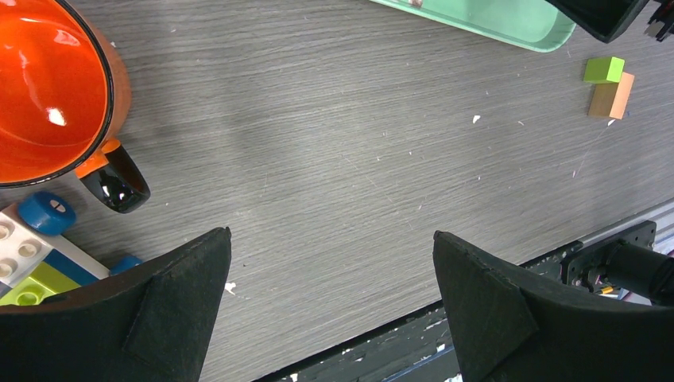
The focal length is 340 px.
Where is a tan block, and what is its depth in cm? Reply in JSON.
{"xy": [611, 93], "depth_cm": 38.8}
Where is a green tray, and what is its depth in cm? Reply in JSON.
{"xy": [525, 23], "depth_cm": 33.6}
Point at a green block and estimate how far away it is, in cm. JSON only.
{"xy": [602, 69], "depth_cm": 37.4}
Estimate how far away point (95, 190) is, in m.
0.166
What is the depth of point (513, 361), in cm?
8.2
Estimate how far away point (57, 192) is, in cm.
21.8
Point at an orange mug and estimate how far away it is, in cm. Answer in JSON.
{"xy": [63, 77], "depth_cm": 20.2}
